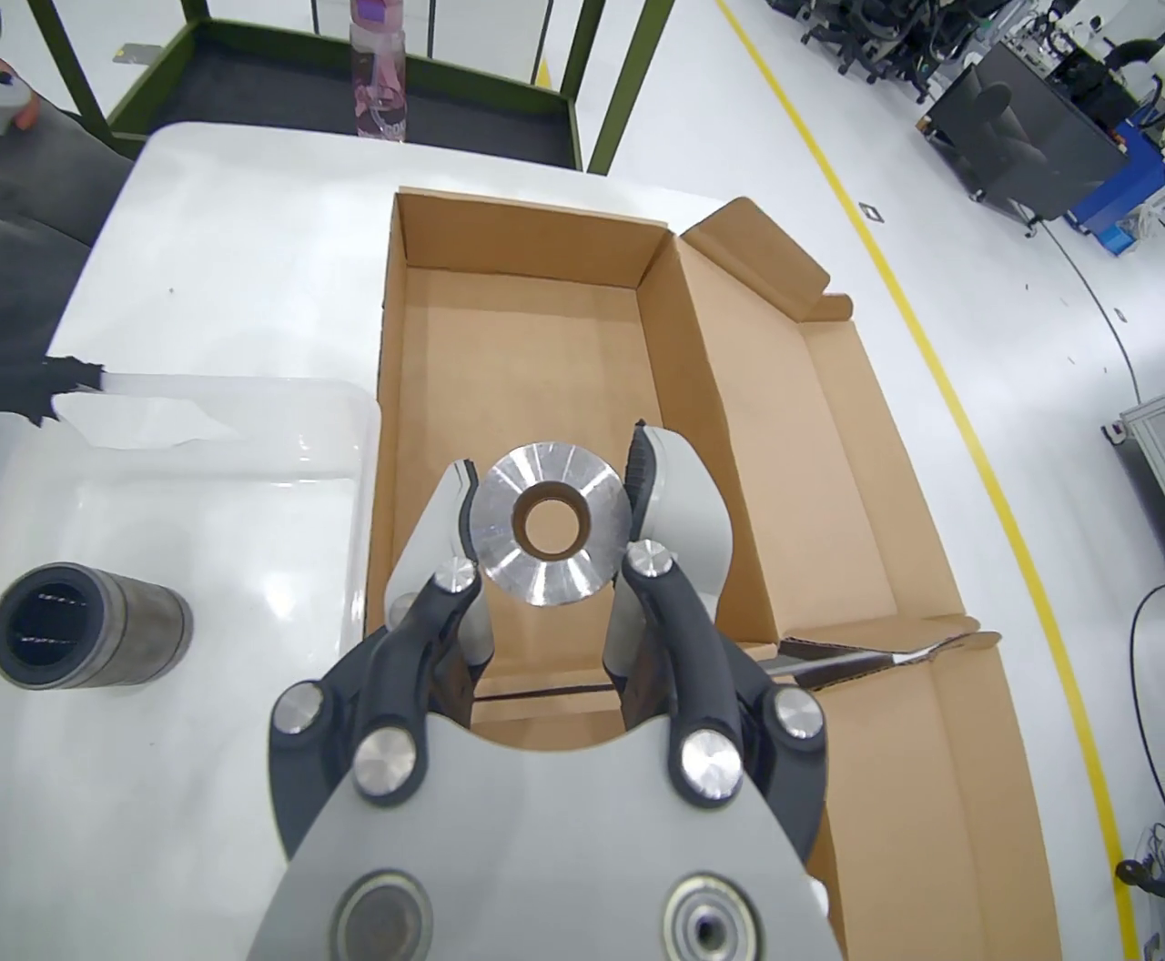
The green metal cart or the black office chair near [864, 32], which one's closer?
the green metal cart
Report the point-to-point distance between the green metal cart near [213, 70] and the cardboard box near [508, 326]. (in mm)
810 mm
